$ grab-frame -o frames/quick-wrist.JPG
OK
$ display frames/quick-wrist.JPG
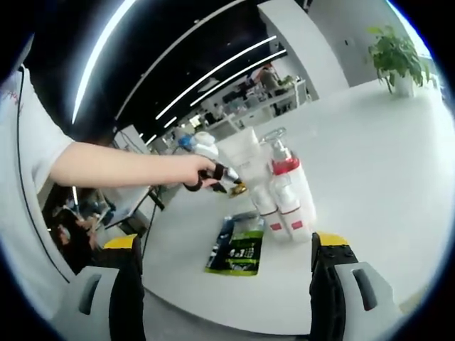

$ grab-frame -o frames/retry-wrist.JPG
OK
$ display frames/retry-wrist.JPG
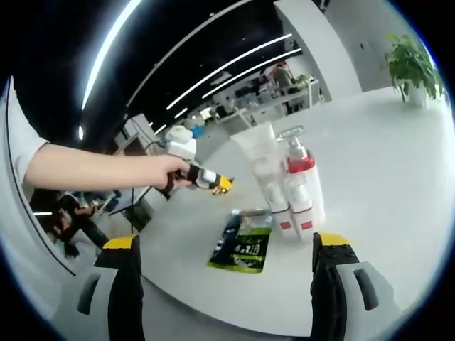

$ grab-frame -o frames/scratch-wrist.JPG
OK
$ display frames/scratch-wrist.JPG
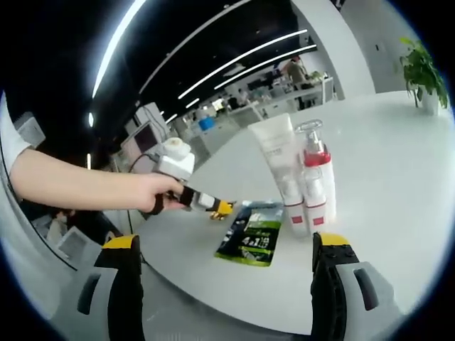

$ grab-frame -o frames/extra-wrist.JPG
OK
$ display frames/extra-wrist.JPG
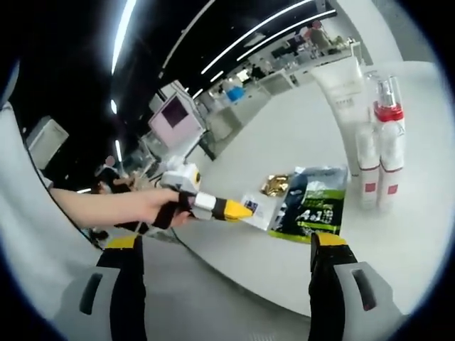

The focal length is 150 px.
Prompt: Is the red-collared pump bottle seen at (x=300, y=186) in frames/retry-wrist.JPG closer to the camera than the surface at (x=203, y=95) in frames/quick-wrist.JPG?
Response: yes

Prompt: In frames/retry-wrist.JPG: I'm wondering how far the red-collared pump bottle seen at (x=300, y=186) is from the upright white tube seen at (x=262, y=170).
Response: around 68 mm

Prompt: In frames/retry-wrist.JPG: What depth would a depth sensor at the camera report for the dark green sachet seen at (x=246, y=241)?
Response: around 262 mm

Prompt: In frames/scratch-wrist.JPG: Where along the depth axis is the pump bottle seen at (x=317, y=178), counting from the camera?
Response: around 146 mm

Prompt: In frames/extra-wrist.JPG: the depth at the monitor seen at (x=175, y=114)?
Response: around 700 mm

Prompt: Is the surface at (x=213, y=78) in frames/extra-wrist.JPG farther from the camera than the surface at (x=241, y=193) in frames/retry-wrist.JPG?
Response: yes

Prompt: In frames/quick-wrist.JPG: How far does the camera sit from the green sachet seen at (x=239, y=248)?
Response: around 258 mm

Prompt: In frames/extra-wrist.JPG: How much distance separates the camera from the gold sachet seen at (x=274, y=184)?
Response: around 319 mm

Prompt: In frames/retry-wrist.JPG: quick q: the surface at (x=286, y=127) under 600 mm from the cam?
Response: no

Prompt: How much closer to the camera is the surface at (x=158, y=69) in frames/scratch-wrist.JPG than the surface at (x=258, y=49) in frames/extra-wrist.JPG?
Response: 692 mm

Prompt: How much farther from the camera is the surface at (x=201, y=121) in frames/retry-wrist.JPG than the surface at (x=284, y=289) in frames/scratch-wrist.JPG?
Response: 4426 mm

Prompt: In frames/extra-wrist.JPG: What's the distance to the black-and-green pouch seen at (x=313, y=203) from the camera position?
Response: around 212 mm

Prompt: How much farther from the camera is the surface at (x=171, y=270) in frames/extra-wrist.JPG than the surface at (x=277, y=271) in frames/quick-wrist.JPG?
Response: 57 mm

